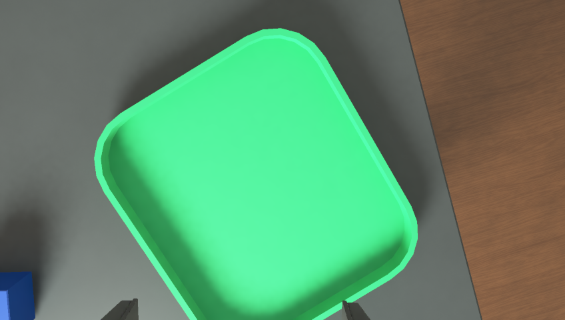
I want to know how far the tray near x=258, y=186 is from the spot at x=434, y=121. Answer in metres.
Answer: 0.776
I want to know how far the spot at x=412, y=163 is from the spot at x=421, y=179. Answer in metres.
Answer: 0.016
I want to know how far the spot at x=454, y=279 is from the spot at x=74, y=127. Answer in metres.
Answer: 0.349
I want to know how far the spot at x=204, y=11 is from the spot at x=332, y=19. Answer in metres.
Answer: 0.104
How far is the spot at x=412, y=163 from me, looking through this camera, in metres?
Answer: 0.414
